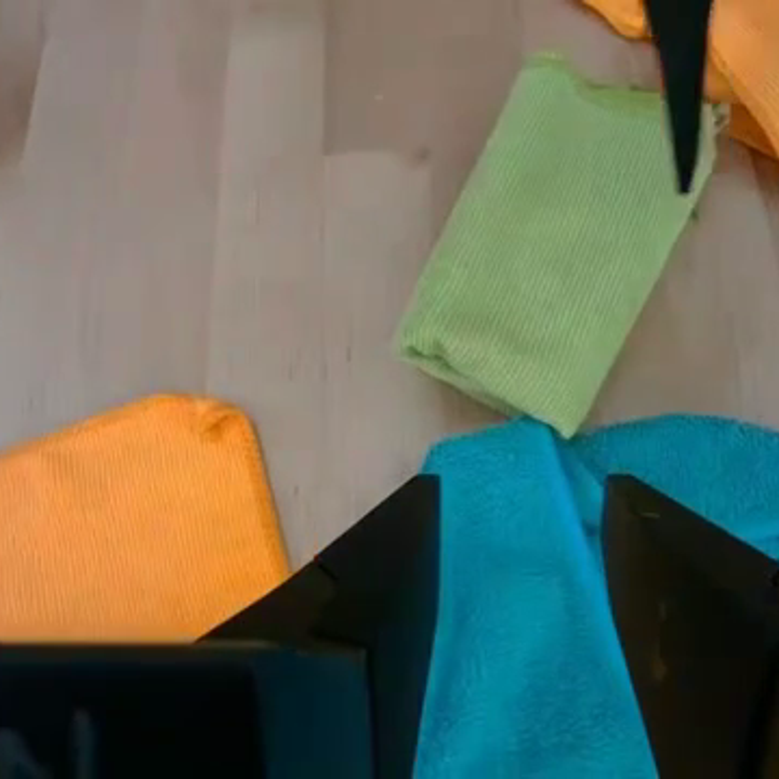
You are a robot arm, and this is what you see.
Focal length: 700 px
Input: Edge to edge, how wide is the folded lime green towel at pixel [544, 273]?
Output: 79 mm
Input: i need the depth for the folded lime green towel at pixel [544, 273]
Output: 254 mm
